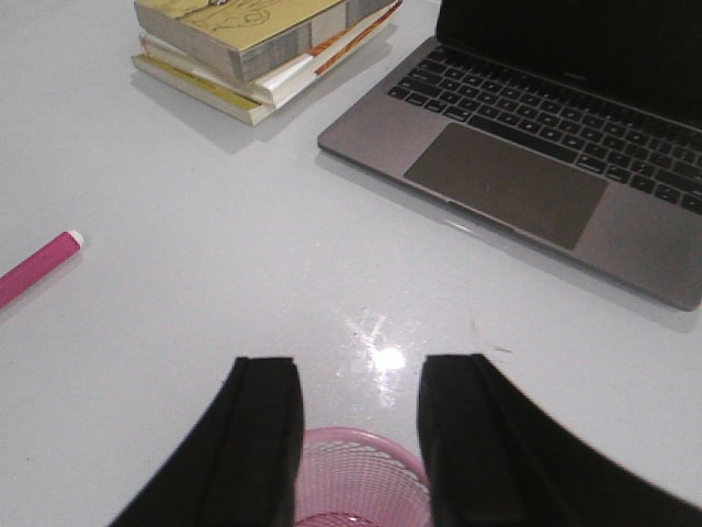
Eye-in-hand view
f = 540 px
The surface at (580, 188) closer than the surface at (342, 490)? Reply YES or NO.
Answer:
NO.
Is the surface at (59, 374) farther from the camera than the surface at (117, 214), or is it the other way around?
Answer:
surface at (117, 214)
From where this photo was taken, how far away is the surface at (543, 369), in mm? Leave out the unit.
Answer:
330
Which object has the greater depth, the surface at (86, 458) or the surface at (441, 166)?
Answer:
surface at (441, 166)
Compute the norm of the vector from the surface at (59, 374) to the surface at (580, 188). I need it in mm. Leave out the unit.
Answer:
382
